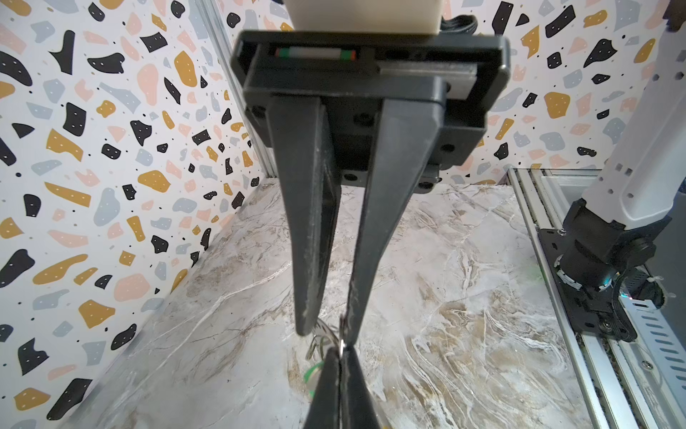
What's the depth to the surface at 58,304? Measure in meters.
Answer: 0.383 meters
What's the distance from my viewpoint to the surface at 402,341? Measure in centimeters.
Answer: 38.5 centimeters
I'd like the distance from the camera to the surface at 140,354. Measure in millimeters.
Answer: 441 millimeters
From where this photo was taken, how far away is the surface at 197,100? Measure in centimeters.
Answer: 58.6 centimeters
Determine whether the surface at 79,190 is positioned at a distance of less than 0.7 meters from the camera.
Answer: Yes
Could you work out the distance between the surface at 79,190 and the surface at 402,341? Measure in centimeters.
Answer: 58.1 centimeters
